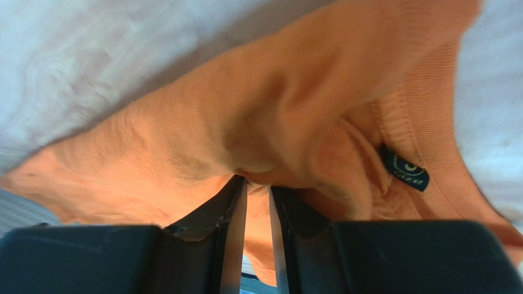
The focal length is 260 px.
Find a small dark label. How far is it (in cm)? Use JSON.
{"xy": [405, 170], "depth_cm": 10.2}
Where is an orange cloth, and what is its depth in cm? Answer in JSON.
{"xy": [371, 65], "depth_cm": 7.6}
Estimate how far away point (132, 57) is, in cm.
11.2
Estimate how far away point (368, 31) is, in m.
0.071
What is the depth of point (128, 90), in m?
0.133
